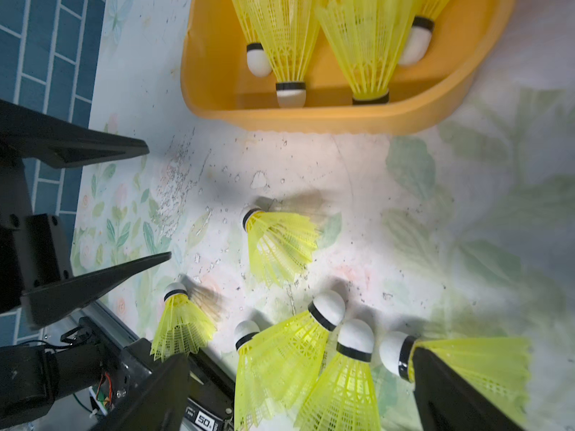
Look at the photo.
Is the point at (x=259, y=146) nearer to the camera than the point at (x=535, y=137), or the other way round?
the point at (x=535, y=137)
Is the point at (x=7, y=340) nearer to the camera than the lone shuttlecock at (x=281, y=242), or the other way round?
the lone shuttlecock at (x=281, y=242)
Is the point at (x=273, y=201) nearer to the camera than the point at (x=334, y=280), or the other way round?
the point at (x=334, y=280)
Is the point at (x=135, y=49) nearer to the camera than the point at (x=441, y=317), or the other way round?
the point at (x=441, y=317)
